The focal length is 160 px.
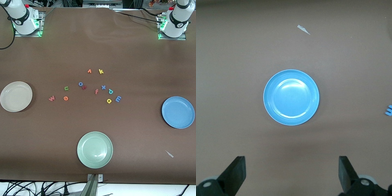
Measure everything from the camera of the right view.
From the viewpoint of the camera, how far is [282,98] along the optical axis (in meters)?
0.579

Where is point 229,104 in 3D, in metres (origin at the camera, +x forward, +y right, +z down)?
(0.605, -0.240, 0.022)

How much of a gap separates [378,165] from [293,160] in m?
0.318

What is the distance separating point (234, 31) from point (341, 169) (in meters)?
0.608

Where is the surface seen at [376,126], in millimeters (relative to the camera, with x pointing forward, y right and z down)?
(564, 307, 105)

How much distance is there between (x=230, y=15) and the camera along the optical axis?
0.591 metres

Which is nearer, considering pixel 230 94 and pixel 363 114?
pixel 363 114

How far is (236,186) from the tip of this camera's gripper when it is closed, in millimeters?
57

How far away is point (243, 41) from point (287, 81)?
8.70 inches

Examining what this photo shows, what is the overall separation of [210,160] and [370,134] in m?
0.617

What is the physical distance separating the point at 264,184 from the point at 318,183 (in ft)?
0.679

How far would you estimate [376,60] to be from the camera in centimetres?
55.4

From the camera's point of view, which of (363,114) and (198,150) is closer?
(363,114)

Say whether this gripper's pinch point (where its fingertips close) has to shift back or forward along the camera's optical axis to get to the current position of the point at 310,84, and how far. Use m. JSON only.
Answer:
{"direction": "forward", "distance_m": 0.398}

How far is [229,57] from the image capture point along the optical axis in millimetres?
597

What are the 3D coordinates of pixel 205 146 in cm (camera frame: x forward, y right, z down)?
(62.0, -33.7, 18.8)

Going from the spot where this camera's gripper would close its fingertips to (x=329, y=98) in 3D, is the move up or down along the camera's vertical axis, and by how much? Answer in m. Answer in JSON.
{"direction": "up", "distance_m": 0.060}

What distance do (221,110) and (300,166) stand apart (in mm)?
365

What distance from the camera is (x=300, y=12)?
57.0cm

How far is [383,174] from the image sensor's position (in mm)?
570

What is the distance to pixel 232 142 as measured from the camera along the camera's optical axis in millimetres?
611

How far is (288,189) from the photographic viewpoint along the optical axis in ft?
1.972

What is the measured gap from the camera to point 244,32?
589 millimetres

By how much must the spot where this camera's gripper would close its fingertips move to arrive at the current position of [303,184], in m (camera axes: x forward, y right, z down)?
(0.432, 0.038, 0.267)

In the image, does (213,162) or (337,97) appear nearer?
(337,97)
